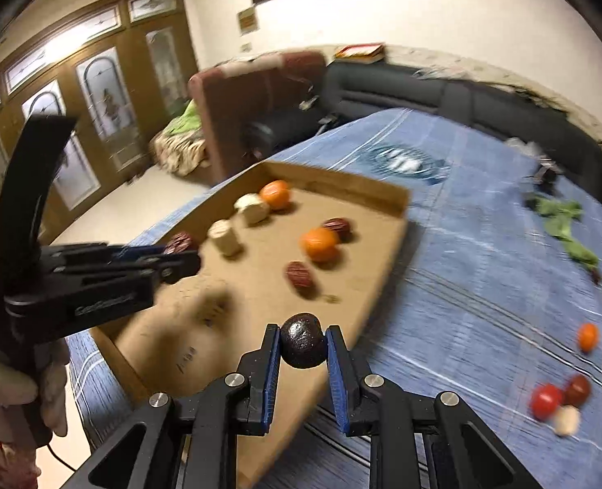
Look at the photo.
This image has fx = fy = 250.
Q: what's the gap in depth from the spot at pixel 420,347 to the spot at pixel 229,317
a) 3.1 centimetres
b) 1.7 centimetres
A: a
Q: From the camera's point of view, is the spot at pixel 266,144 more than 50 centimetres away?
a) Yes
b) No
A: a
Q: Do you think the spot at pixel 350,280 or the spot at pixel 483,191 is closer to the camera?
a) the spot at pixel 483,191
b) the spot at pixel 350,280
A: b
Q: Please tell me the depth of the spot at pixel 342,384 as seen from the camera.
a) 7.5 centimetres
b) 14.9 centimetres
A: a
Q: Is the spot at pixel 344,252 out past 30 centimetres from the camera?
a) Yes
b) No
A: b
